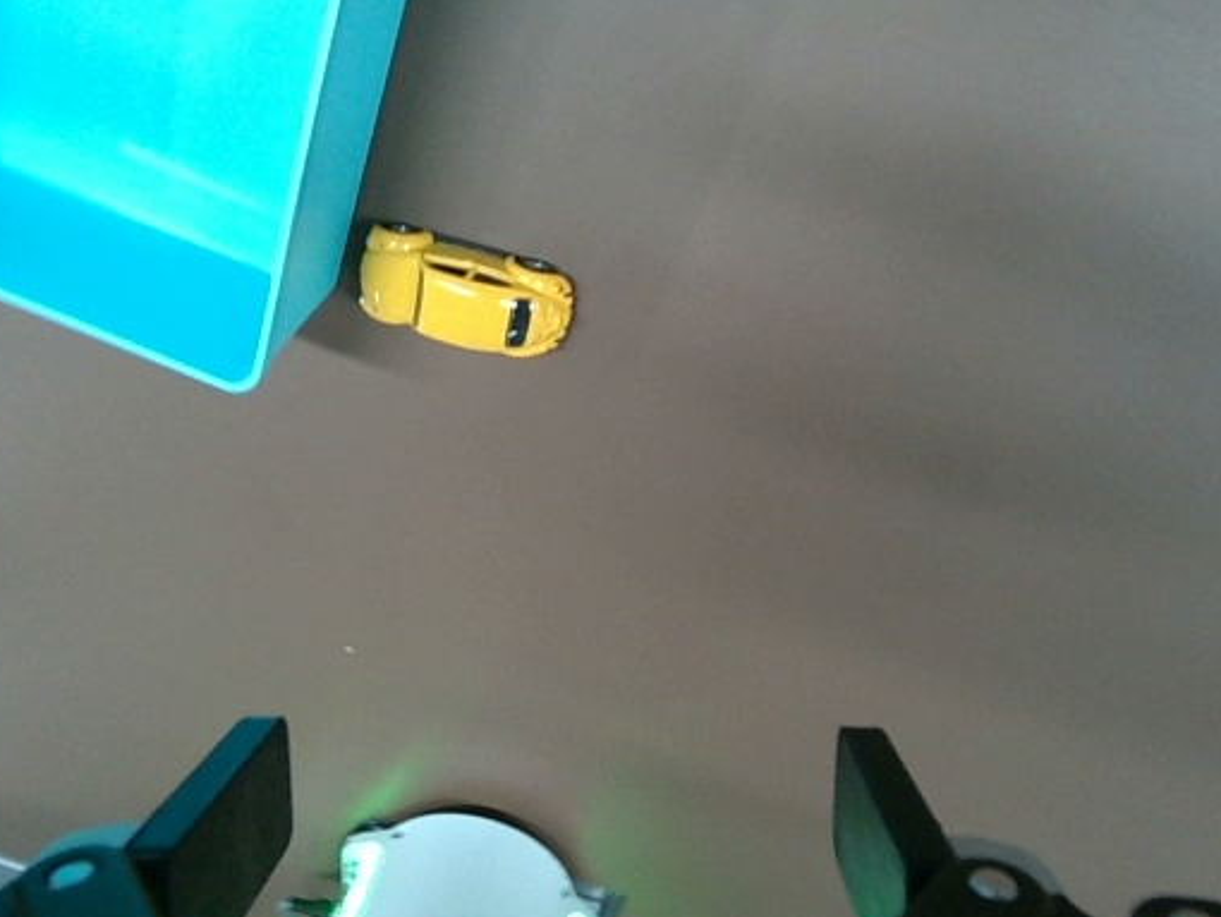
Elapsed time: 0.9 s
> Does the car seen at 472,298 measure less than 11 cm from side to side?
Yes.
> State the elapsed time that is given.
0.9 s
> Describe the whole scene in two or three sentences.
A yellow toy car sits on a plain grayish-brown surface, right beside a bright blue open container in the upper left. Two dark gripper fingers reach in from the bottom corners. Between them at the bottom edge is a rounded white object with a green glow around it.
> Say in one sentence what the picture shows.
The picture shows a yellow toy car next to a blue bin on a plain surface, seen from above a gripper's two dark fingers.
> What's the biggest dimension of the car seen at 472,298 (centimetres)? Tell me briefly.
10.7 cm.
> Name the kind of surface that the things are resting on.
A plain, grayish-brown flat surface
